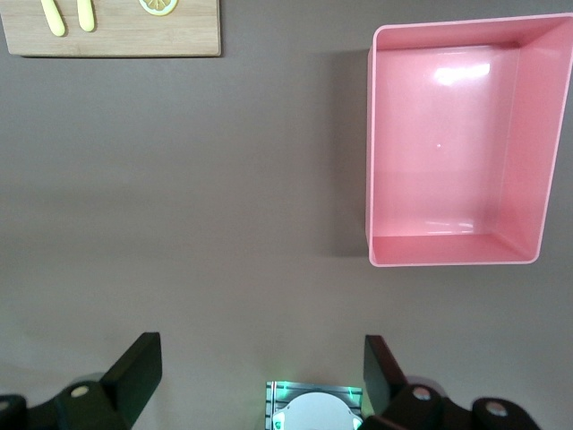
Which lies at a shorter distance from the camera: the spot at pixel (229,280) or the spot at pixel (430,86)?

the spot at pixel (430,86)

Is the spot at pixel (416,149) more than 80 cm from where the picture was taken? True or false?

false

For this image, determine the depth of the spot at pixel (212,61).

53.5 cm

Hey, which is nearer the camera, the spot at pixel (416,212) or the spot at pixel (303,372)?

the spot at pixel (416,212)

